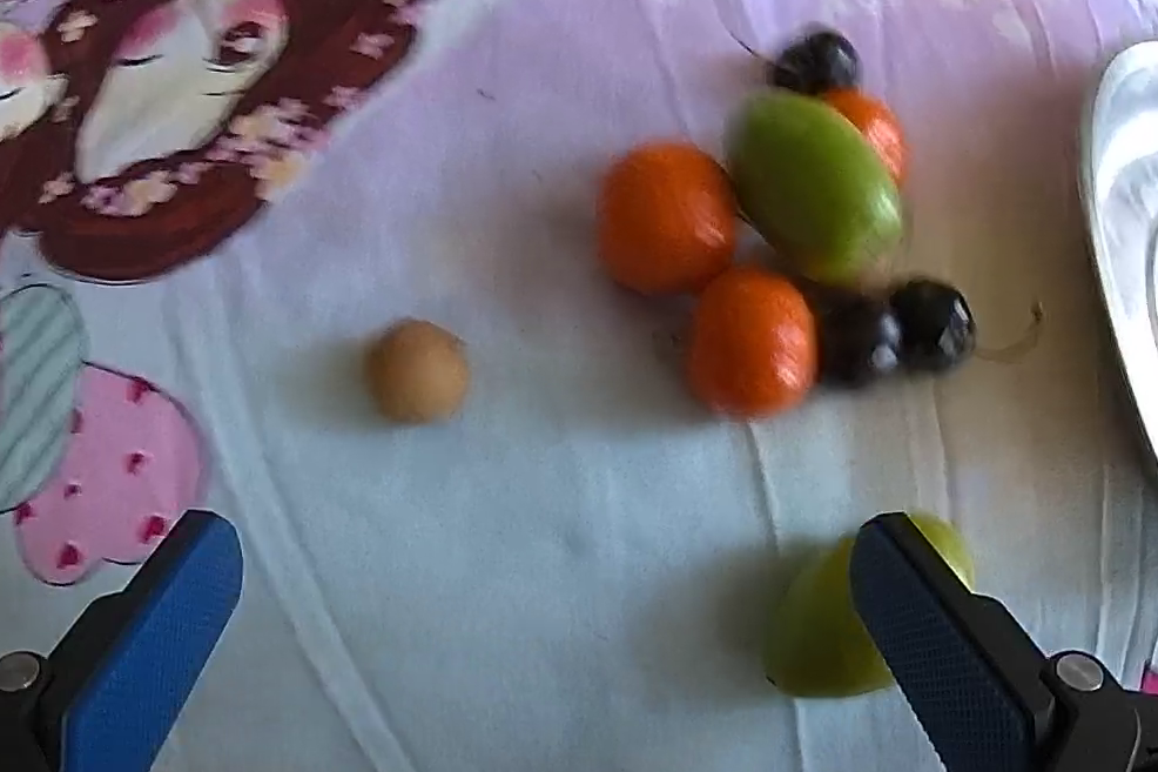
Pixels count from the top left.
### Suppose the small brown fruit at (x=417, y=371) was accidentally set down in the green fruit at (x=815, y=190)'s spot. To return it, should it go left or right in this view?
left

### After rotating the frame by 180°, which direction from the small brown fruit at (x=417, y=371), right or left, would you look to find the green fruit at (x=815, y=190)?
left

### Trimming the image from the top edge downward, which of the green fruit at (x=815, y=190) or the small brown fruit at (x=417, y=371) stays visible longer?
the small brown fruit

